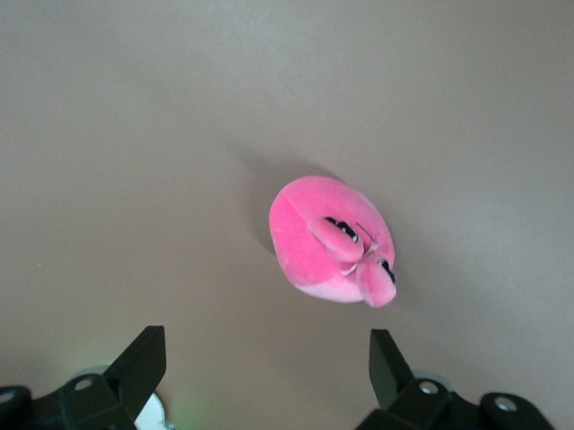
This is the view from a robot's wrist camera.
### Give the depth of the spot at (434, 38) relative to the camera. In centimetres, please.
44.3

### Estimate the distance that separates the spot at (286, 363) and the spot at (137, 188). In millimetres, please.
376

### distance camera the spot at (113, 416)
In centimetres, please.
8.7

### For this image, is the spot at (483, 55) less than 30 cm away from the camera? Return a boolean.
False

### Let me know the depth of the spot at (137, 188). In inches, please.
21.1

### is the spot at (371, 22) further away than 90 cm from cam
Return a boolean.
False

